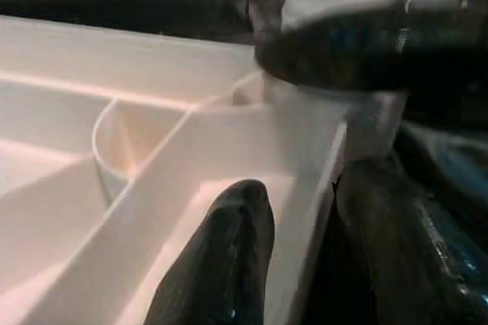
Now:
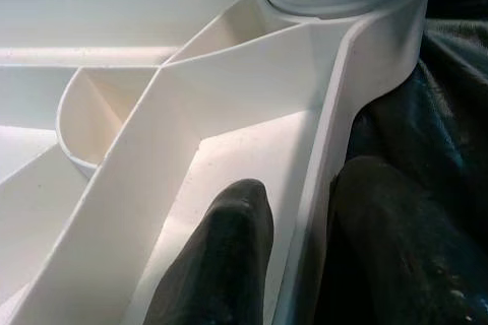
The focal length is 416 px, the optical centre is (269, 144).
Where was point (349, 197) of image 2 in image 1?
on the gripper
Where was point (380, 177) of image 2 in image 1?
on the gripper
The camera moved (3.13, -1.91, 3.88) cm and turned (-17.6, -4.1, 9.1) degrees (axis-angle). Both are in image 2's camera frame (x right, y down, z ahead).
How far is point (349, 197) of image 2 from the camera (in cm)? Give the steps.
In image 1: it moves with the camera, so can't triangulate
Depth ≈ 8.6 cm
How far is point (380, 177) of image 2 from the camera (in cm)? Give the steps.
In image 1: it moves with the camera, so can't triangulate
Depth ≈ 8.3 cm
